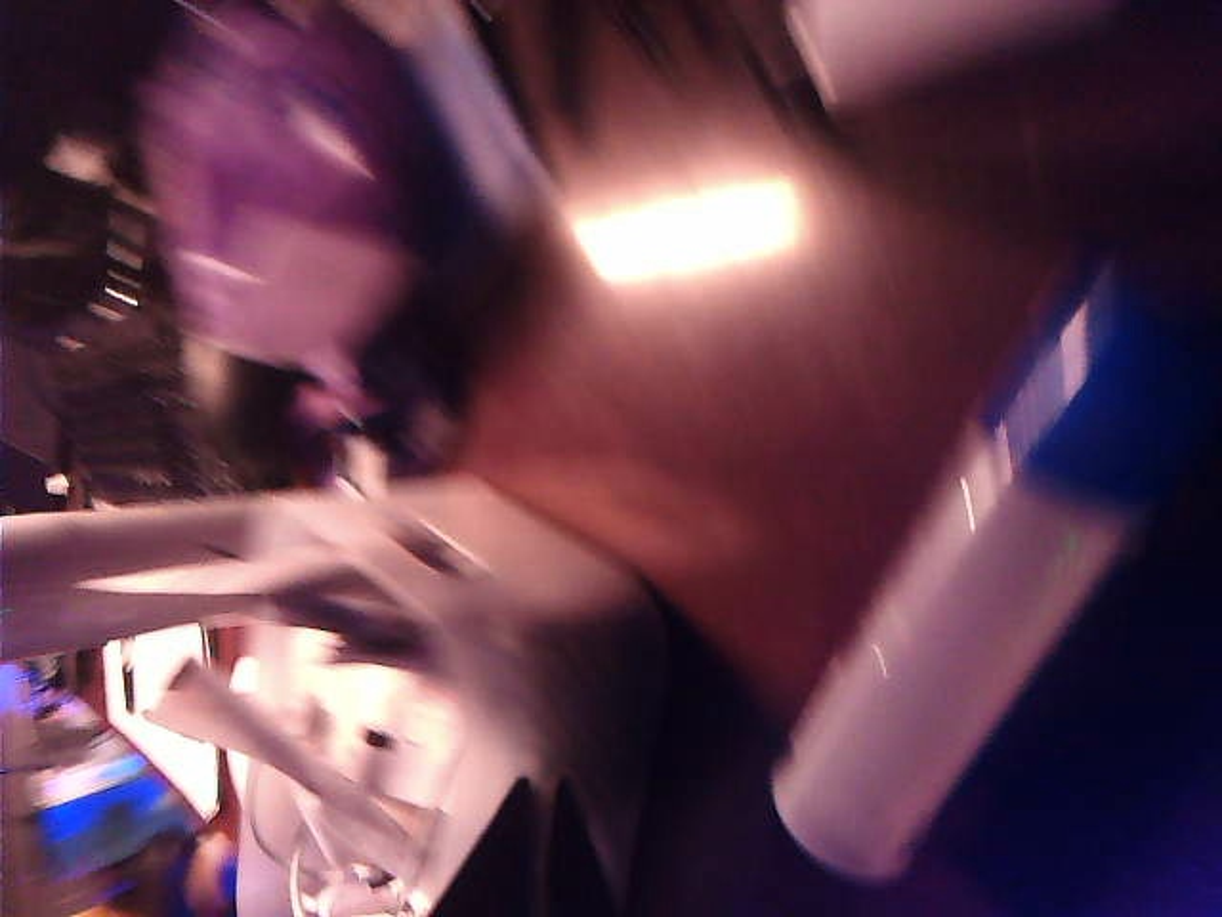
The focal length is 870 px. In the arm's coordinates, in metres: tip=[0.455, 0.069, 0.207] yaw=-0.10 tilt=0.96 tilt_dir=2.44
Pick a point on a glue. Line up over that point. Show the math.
Glue: pixel (955, 669)
Spot straight below the gripper: (1056, 626)
Error right in the picture ≈ -0.018 m
Error up in the picture ≈ -0.013 m
Picture right, in the arm's axes = (cos(yaw), sin(yaw)) = (cos(-0.10), sin(-0.10)) = (0.995, -0.100)
Picture up, in the arm's axes = (-sin(yaw), cos(yaw)) = (0.100, 0.995)
Move = error right · picture right + error up · picture up = -0.018 · (0.995, -0.100) + (-0.013) · (0.100, 0.995) = (-0.019, -0.011) m
Goal = tip + move = (0.455, 0.069) + (-0.019, -0.011) = (0.436, 0.058) m
Length of the move = √((-0.019)² + (-0.011)²) = 0.022 m
Lined up already (within 0.02 m)? 0.022 ≥ 0.02, so no
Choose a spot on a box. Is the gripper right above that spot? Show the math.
Box: pixel (573, 652)
Spot straight below the gripper: (1056, 626)
Error right in the picture ≈ -0.134 m
Error up in the picture ≈ -0.035 m
Picture right, in the arm's axes = (cos(yaw), sin(yaw)) = (cos(-0.10), sin(-0.10)) = (0.995, -0.100)
Picture up, in the arm's axes = (-sin(yaw), cos(yaw)) = (0.100, 0.995)
Move = error right · picture right + error up · picture up = -0.134 · (0.995, -0.100) + (-0.035) · (0.100, 0.995) = (-0.137, -0.021) m
Goal = tip + move = (0.455, 0.069) + (-0.137, -0.021) = (0.318, 0.048) m
Length of the move = √((-0.137)² + (-0.021)²) = 0.139 m
Lined up (within 0.02 m)? 0.139 ≥ 0.02, so no
